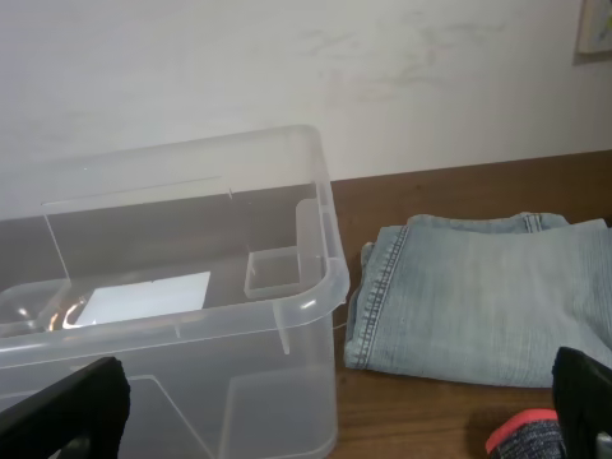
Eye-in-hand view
[request] How far forward of the tool tip is the container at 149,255, along the tool axis? Measure in cm.
[reply] 33.8
[request] Fingertips to the denim at 472,301, what's the distance? Measure in cm.
[reply] 24.2
[request] Does the container lie on the left-hand or right-hand side of the gripper?
[reply] left
